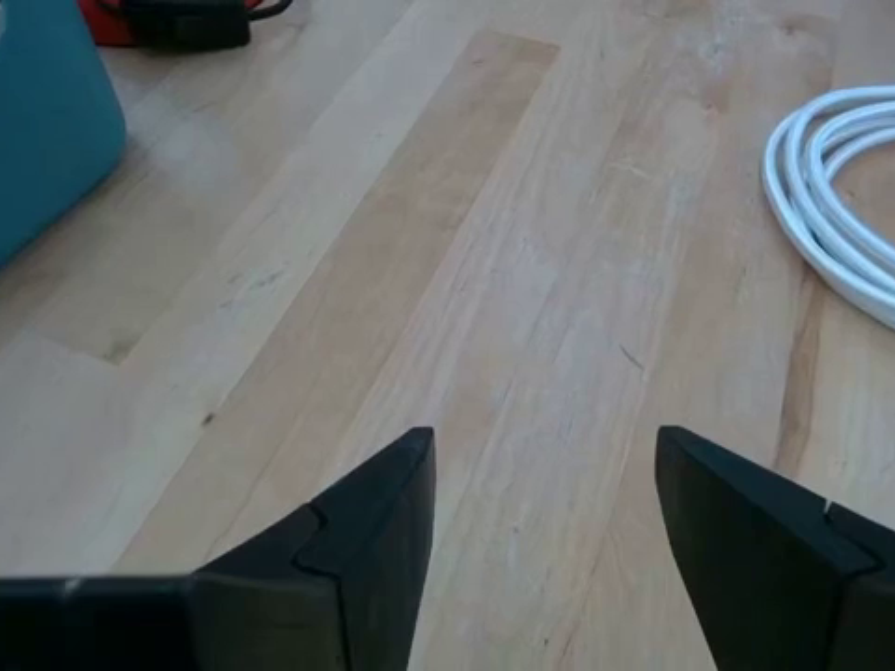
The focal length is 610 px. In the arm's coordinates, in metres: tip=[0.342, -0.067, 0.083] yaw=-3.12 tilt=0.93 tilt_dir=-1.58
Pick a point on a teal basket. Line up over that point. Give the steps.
Teal basket: at (8, 138)
Where the gripper would land: (507, 575)
Offset right in the image ≈ -0.188 m
Offset up in the image ≈ 0.141 m
Image right, in the arm's axes = (cos(yaw), sin(yaw)) = (cos(-3.12), sin(-3.12)) = (-1.000, -0.022)
Image up, in the arm's axes = (-sin(yaw), cos(yaw)) = (0.022, -1.000)
Move = offset right · image right + offset up · image up = -0.188 · (-1.000, -0.022) + 0.141 · (0.022, -1.000) = (0.191, -0.137) m
Target = tip + move = (0.342, -0.067) + (0.191, -0.137) = (0.533, -0.204) m
Length of the move = √(0.191² + (-0.137)²) = 0.235 m
Lined up to begin with (within 0.02 m)? 0.235 ≥ 0.02, so no
